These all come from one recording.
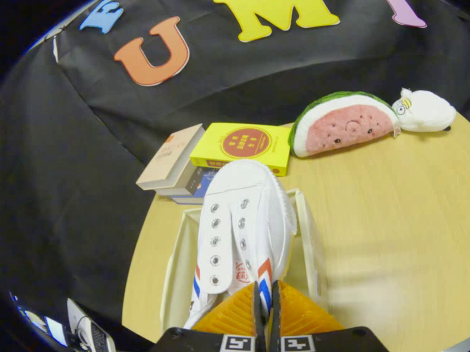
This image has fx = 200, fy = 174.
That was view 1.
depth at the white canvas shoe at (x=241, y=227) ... 0.151m.
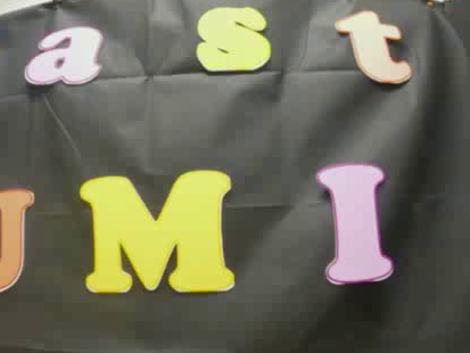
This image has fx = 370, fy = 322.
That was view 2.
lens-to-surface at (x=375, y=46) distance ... 0.967m.
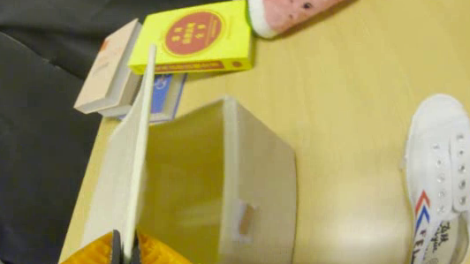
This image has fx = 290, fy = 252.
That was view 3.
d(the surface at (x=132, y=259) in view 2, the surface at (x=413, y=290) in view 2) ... 0.688m.
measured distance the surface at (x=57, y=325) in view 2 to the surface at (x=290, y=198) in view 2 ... 0.662m.
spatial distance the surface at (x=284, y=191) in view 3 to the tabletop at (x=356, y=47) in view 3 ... 0.289m.
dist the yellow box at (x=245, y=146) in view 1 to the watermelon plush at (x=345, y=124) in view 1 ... 0.261m.
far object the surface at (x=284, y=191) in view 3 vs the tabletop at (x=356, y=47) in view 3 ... The tabletop at (x=356, y=47) in view 3.
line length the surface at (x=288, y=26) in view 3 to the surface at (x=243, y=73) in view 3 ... 0.136m.
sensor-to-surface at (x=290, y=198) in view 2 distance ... 0.845m.
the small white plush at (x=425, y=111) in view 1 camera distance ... 0.308m.
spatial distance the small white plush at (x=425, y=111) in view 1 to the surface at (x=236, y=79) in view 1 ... 0.610m.
